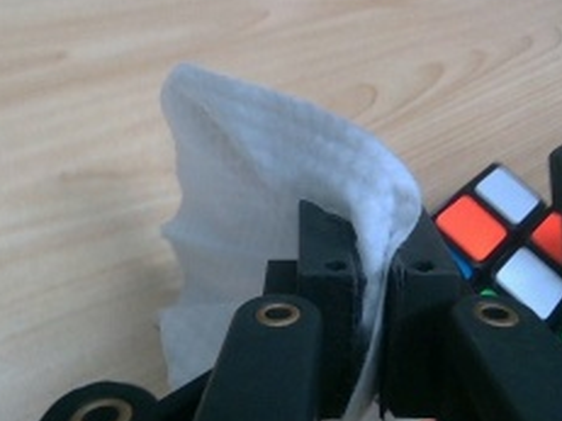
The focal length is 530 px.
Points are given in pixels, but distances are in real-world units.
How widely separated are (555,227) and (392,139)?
101mm

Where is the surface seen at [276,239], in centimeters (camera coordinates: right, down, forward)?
(-0.1, 0.6, 10.1)

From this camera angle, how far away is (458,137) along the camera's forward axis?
23.6 centimetres

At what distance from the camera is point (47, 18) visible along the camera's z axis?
0.724ft

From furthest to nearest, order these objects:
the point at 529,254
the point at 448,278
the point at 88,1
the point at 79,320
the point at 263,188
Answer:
the point at 88,1
the point at 79,320
the point at 529,254
the point at 263,188
the point at 448,278

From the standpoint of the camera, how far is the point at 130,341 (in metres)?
0.15

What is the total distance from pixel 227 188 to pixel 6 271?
0.09 meters

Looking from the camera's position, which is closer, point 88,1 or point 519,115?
point 88,1

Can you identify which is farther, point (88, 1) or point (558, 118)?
point (558, 118)

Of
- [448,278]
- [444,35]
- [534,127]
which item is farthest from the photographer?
[444,35]

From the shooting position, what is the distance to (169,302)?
157 mm

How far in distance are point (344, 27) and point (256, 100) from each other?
19.2cm

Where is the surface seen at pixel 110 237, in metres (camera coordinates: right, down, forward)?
(-0.053, 0.008, 0.167)

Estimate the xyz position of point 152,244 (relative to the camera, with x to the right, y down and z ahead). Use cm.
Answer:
(-4.0, 1.1, 16.8)

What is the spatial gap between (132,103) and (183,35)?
0.05 metres

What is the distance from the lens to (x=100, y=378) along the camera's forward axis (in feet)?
0.46

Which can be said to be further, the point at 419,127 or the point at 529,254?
the point at 419,127

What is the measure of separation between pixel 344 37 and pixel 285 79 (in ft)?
0.17

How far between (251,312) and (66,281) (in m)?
0.10

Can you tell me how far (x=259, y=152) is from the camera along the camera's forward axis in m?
0.10

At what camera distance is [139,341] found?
14.9cm

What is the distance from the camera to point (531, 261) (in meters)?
0.12

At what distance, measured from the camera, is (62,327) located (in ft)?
0.48
